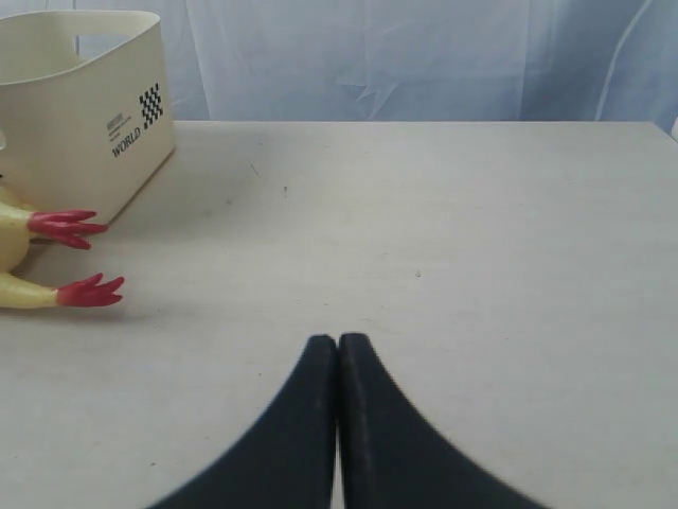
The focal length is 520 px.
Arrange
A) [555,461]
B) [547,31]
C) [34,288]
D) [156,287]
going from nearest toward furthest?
[555,461] < [34,288] < [156,287] < [547,31]

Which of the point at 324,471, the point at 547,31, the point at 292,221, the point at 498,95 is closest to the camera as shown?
the point at 324,471

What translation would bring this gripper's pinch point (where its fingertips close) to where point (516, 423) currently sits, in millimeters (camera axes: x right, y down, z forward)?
(101, 75, 180)

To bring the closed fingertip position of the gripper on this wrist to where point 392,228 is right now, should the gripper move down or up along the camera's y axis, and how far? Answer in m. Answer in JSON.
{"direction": "up", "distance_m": 0.037}

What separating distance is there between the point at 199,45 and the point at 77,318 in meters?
0.501

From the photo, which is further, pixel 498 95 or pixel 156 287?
pixel 498 95

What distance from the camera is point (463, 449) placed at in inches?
11.33

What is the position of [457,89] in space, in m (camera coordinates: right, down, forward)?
(0.168, -0.199, 0.732)

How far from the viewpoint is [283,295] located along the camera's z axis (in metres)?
0.394

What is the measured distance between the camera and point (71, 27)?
587 mm

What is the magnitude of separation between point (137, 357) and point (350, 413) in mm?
297

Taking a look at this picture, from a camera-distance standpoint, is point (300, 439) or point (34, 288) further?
point (34, 288)

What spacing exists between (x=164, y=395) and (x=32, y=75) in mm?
433

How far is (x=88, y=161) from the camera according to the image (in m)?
0.432

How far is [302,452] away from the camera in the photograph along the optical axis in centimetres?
7.1

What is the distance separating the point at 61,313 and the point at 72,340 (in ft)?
0.110

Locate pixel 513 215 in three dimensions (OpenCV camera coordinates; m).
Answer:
(0.160, -0.015, 0.475)

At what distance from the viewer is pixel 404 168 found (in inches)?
22.00

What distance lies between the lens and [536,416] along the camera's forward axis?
0.304m

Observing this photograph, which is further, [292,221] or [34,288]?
[292,221]

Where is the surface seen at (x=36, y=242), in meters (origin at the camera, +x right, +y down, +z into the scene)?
(-0.260, 0.009, 0.457)

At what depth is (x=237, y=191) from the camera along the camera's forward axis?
0.526 meters

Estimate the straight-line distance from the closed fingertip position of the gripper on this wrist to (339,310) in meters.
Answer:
0.259

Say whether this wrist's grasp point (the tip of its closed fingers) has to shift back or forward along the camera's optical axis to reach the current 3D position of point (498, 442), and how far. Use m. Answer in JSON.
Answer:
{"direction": "forward", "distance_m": 0.171}

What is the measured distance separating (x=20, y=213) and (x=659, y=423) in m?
0.414

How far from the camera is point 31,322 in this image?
376mm

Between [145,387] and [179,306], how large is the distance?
0.237 ft
